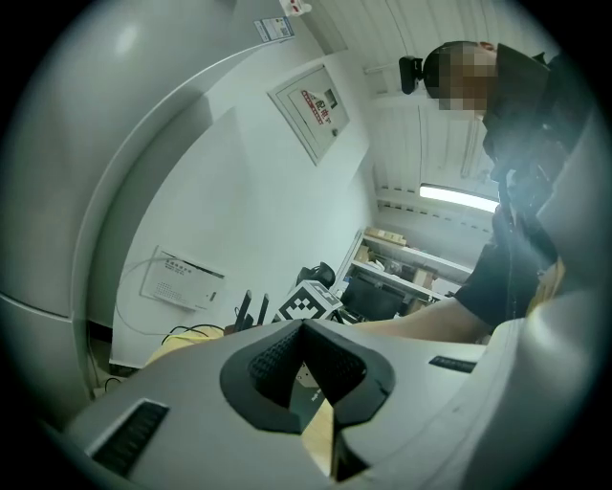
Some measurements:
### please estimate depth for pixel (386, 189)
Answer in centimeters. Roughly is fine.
The depth is 225 cm.

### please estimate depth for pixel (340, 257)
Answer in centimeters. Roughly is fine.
The depth is 194 cm.

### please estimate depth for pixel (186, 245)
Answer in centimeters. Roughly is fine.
The depth is 46 cm.

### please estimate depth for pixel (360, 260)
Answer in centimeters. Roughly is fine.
The depth is 196 cm.

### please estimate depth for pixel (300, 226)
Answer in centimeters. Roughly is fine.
The depth is 88 cm.

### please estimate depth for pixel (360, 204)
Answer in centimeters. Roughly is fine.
The depth is 193 cm.

